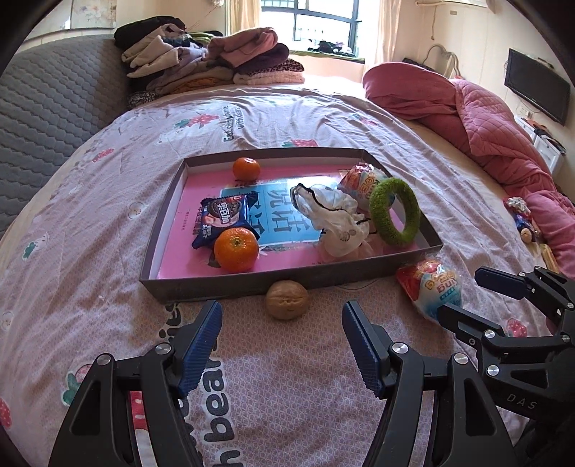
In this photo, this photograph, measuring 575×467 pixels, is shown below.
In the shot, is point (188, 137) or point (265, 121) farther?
point (265, 121)

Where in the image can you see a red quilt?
(496, 133)

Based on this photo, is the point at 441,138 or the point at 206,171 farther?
the point at 441,138

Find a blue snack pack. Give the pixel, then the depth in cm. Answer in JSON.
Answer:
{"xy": [223, 216], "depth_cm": 22.1}

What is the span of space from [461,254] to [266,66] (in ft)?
3.794

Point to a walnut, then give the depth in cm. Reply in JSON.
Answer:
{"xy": [286, 300], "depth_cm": 16.3}

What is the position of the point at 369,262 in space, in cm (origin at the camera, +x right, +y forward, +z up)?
(7.4, 18.2, -1.4)

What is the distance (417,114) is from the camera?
0.596m

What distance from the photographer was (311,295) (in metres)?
0.191

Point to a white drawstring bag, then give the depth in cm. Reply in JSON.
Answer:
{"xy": [334, 219], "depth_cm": 17.0}

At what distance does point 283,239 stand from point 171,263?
4.70 inches

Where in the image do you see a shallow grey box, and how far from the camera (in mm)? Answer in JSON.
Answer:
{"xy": [288, 279], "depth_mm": 179}

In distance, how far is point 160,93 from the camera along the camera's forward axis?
83.9 cm

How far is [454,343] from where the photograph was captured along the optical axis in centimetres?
15.1

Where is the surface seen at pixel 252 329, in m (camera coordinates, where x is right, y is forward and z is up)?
(-0.025, 0.168, -0.067)

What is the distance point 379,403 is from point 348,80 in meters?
1.671

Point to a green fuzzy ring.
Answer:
(395, 212)

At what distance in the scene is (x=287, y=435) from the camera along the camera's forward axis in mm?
113

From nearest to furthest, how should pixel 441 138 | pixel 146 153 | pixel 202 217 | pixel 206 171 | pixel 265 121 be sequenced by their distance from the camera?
pixel 202 217, pixel 206 171, pixel 146 153, pixel 265 121, pixel 441 138

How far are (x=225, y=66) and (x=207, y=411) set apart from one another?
4.347ft

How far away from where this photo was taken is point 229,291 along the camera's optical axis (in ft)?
0.592

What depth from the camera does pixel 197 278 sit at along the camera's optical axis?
0.536 feet

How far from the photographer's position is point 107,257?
8.00 inches
